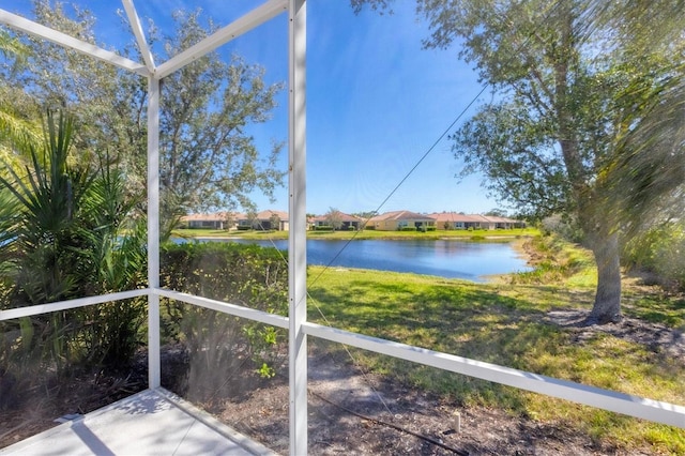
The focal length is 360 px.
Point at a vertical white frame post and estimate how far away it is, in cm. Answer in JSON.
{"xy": [154, 231], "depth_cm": 297.2}
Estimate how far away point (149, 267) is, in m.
2.970
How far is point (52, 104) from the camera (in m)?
2.846
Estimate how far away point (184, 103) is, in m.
2.976
